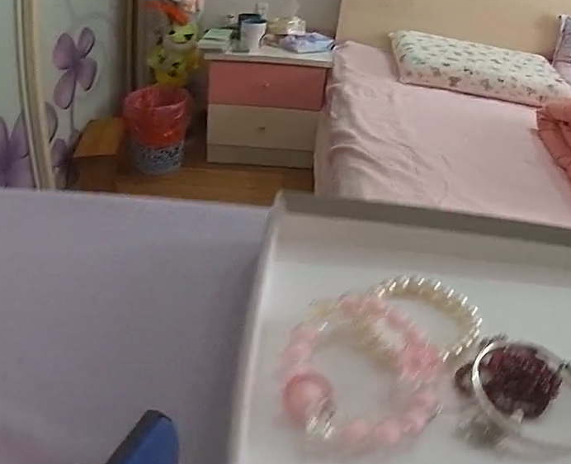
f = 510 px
Q: distance between pixel <569, 82> and pixel <549, 67> (cm)? Digits only.
Answer:
10
Q: distance between pixel <475, 356> and pixel <280, 141> (cm)? Digits only.
Answer:
175
Q: distance between pixel <333, 164> and pixel <429, 352> (cm)? Digits only.
Answer:
106
Given pixel <280, 141> and pixel <333, 164>, return the one farther from the camera.
Answer:
pixel <280, 141>
Can you tell if pixel <162, 314> is closer to the camera than pixel <569, 82>? (yes/no)
Answer:
yes
